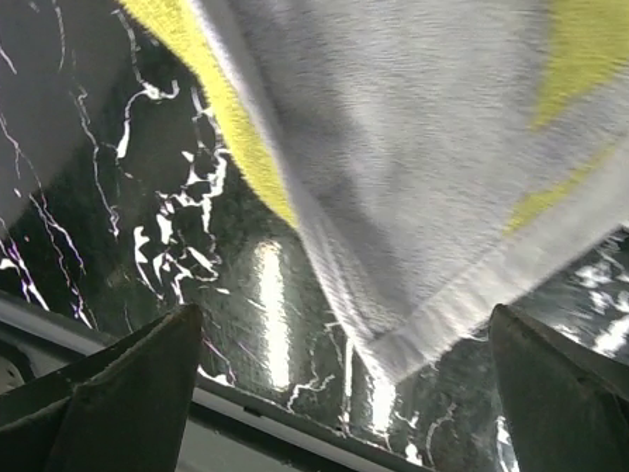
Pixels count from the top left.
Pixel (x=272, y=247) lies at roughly 0.211 m from the camera.
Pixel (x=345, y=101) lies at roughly 0.164 m from the camera.
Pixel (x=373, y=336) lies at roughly 0.208 m from the camera.
